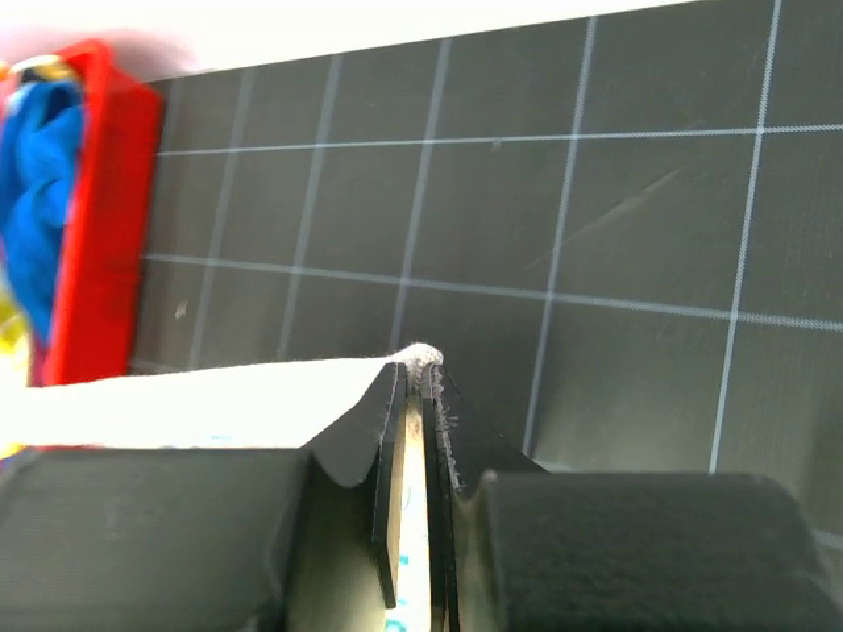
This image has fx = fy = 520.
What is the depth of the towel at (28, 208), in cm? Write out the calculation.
Actual span ≈ 19.4 cm
Edges: (14, 295), (49, 83)
Span in pixels = √((49 − 14)² + (295 − 83)²) = 215 px
Distance from the camera = focal length × actual span ÷ span in pixels = 520 × 19.4 ÷ 215 = 46.9 cm
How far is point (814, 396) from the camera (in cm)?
26.5
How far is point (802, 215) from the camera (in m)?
0.276
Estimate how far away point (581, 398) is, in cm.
31.7
